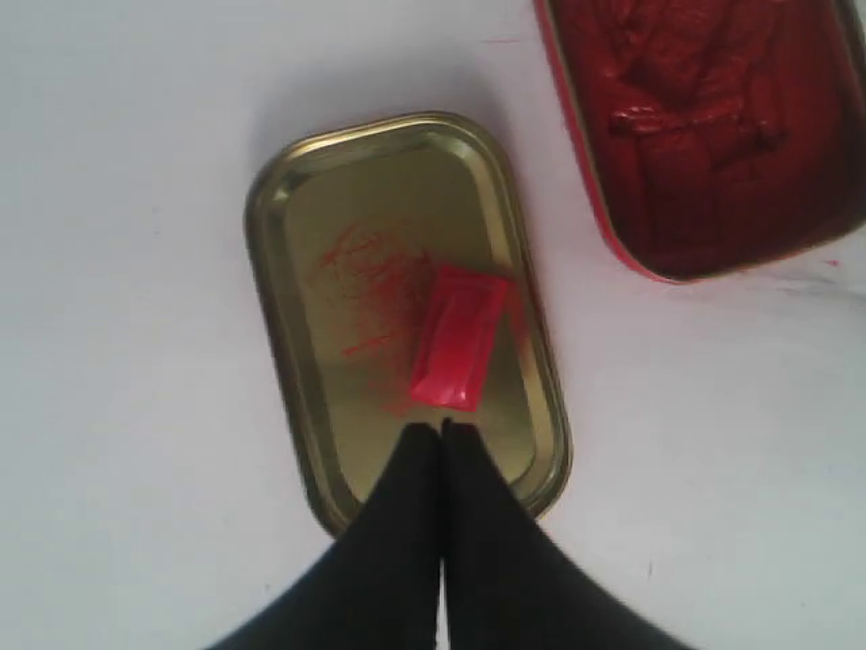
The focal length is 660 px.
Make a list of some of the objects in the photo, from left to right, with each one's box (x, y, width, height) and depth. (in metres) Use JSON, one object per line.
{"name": "gold metal tray", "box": [246, 114, 325, 420], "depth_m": 0.222}
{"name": "red block", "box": [410, 265, 100, 147], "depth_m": 0.187}
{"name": "red tray", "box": [536, 0, 330, 282], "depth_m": 0.205}

